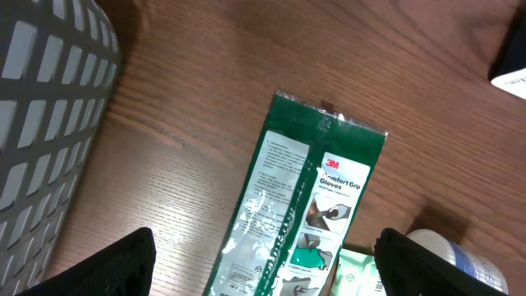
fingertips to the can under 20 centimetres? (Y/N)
N

